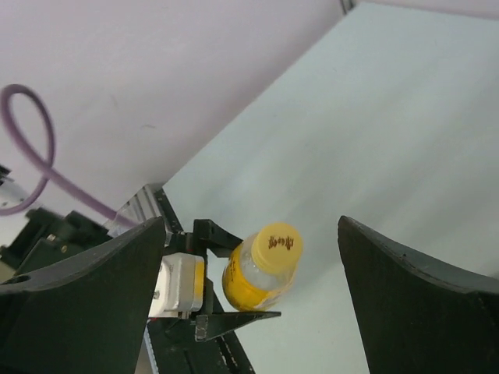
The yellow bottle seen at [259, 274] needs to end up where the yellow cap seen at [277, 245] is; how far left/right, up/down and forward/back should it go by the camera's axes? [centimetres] right 1.2 / up 2.6 / back 2.4
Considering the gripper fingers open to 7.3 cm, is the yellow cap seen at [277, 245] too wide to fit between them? No.
